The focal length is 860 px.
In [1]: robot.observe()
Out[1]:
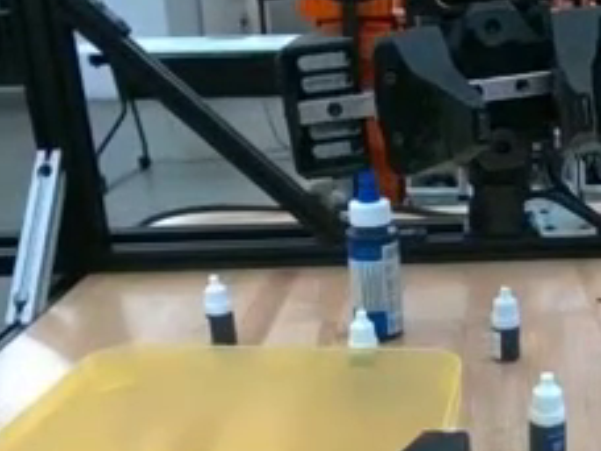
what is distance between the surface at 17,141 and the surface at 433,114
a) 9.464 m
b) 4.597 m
b) 4.597 m
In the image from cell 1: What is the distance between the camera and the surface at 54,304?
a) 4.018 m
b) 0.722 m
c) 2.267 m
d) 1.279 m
b) 0.722 m
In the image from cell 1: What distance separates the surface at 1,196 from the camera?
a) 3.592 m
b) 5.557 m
a) 3.592 m
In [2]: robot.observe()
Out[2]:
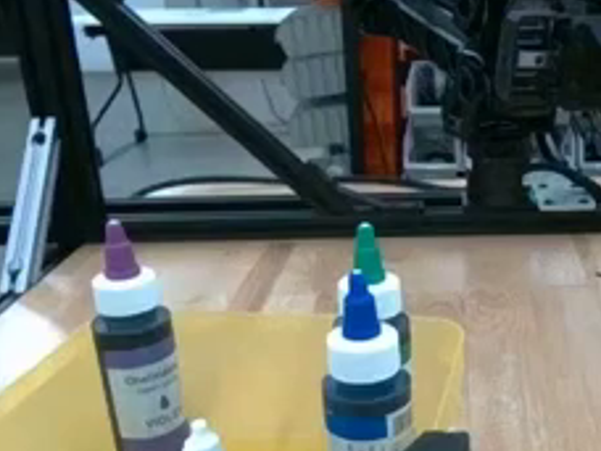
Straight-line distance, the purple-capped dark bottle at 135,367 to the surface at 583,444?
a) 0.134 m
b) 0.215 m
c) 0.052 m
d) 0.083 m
b) 0.215 m
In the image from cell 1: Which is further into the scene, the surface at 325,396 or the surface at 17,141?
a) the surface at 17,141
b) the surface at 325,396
a) the surface at 17,141
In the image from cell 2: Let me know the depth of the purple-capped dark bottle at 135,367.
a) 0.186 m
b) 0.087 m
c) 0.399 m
c) 0.399 m
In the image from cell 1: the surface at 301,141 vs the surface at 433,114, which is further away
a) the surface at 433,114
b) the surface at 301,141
b) the surface at 301,141
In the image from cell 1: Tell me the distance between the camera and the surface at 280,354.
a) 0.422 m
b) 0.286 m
a) 0.422 m
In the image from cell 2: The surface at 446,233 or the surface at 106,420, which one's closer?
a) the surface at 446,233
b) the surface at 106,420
b) the surface at 106,420
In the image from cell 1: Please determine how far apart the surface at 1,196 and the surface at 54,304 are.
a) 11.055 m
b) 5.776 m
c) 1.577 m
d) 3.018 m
d) 3.018 m
